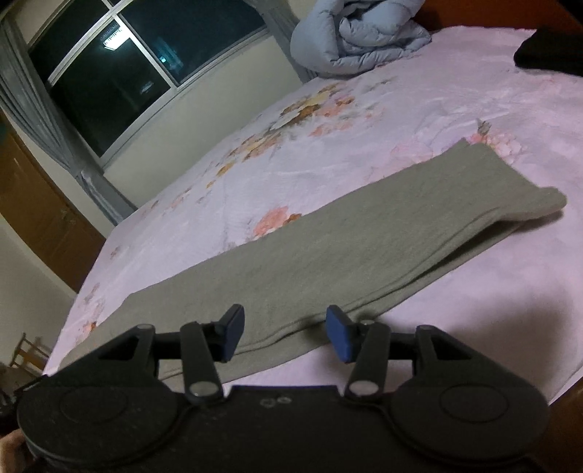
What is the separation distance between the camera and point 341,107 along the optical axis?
0.548m

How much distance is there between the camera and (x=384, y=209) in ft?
0.794

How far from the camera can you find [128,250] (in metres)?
0.824

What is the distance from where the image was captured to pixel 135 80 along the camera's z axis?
53.95 inches

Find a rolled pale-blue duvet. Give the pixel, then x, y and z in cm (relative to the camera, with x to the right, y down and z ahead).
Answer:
(356,32), at (21.6, -67.6, 62.0)

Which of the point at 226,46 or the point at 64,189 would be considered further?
the point at 64,189

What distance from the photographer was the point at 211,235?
1.460ft

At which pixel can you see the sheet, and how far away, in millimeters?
[400,119], 363 millimeters

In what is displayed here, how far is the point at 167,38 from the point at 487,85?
1.875 metres

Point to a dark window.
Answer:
[127,73]

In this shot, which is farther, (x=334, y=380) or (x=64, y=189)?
(x=64, y=189)

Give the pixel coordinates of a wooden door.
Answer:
(37,219)

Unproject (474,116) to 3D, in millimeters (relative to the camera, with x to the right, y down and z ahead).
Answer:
(247, -176, 262)

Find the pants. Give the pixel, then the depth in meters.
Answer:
(328,247), 0.252 meters

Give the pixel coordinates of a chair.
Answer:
(29, 353)

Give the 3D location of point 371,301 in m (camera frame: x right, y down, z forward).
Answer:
(0.062, 0.038, 0.189)

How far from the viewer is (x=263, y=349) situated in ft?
0.708

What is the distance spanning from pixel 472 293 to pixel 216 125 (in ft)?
5.854

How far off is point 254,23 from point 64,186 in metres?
1.834

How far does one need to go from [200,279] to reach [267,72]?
5.397 ft

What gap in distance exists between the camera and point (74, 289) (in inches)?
78.84

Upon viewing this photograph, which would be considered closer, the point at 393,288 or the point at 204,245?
the point at 393,288

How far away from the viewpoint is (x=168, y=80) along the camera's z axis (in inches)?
56.17
